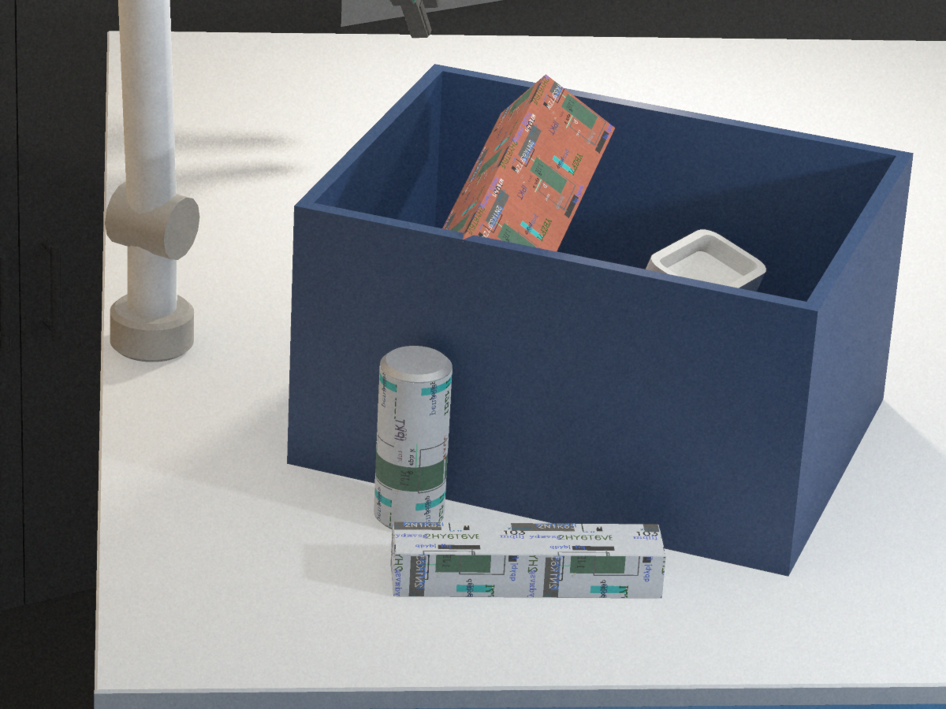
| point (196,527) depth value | 2.47 metres |
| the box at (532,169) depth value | 2.48 metres |
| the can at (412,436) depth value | 2.43 metres |
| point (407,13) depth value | 2.96 metres |
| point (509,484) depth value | 2.49 metres |
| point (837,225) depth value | 2.63 metres |
